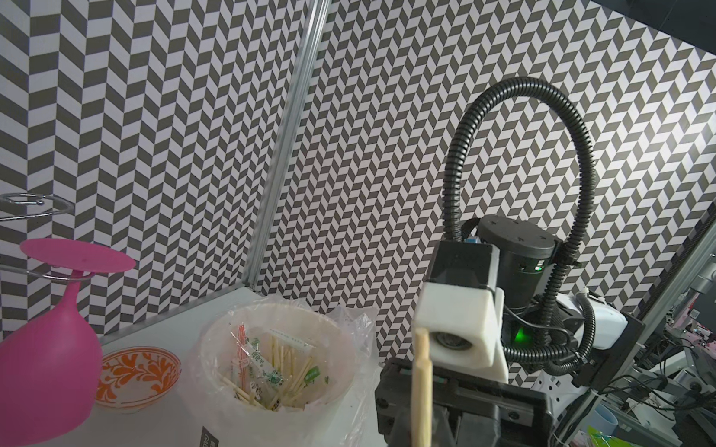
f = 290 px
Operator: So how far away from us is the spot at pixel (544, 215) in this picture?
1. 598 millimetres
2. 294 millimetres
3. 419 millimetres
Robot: 1
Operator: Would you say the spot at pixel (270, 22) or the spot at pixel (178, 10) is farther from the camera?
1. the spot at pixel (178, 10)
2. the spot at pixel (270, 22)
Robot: 2
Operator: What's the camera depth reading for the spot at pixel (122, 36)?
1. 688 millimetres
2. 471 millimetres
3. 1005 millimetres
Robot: 2
